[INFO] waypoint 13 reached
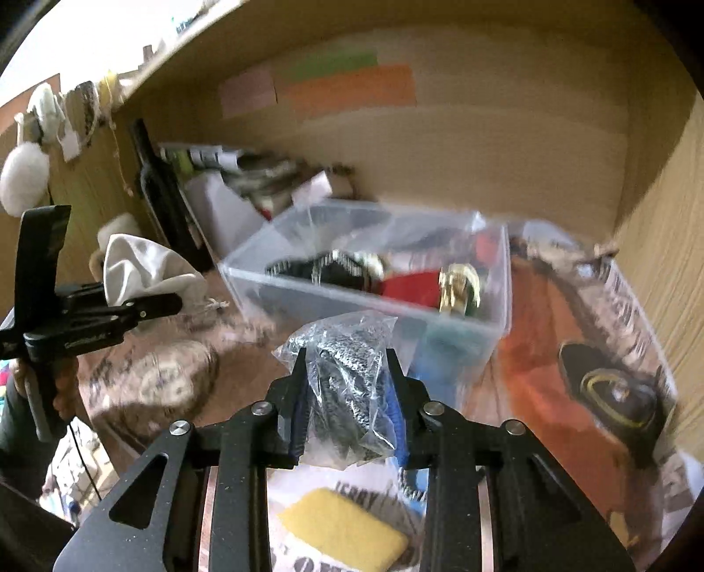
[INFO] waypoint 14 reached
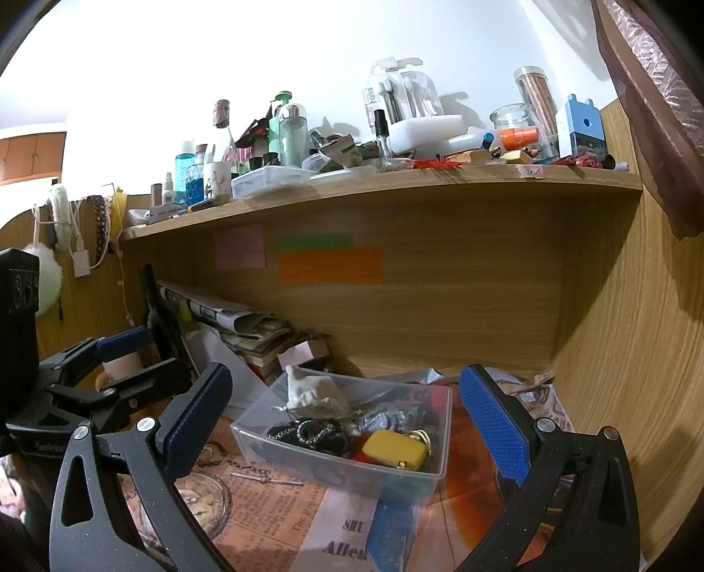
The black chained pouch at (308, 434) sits 0.291 meters from the camera.
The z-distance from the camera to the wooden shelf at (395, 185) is 0.207 meters.
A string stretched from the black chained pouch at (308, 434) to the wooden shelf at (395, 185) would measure 0.283 meters.
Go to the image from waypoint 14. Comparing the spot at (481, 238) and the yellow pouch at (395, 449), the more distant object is the spot at (481, 238).
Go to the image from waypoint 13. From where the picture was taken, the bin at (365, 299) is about 0.188 meters away.
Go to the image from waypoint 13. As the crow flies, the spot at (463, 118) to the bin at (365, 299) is 0.295 meters.
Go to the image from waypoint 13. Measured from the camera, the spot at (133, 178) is 0.362 meters away.
